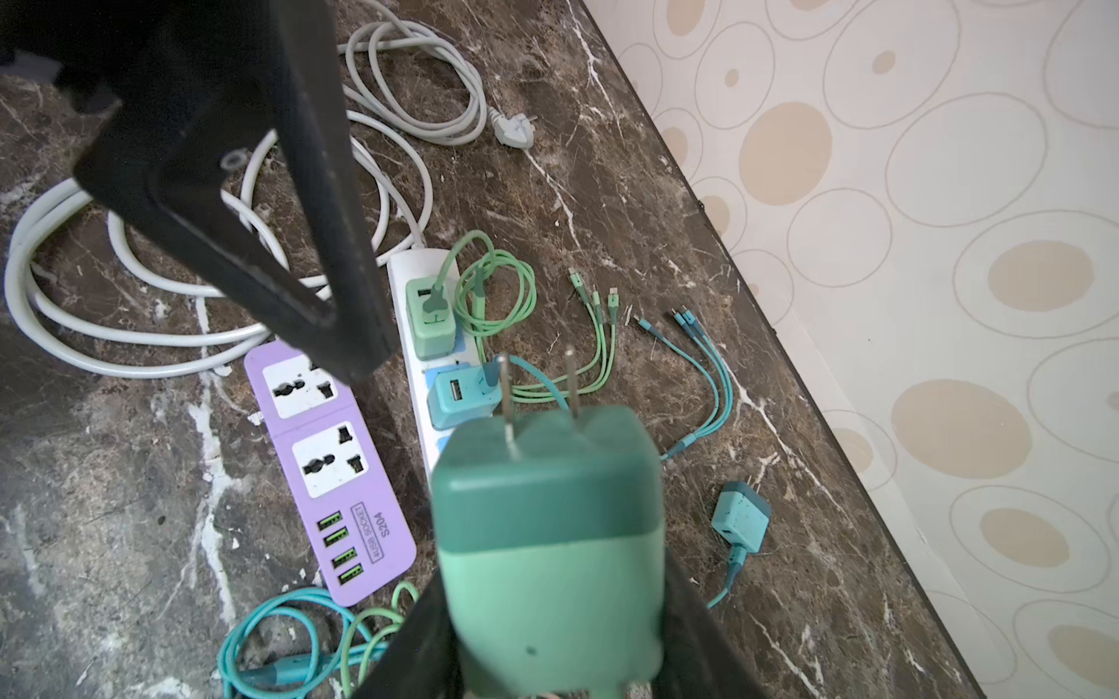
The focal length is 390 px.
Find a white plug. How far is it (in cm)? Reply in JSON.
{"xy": [514, 132], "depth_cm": 41.2}
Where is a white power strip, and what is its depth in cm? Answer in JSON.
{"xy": [417, 263], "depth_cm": 31.0}
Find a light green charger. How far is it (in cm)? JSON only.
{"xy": [545, 486], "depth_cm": 6.6}
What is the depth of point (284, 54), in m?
0.075
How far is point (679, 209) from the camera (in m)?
0.507
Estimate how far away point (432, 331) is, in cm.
24.9
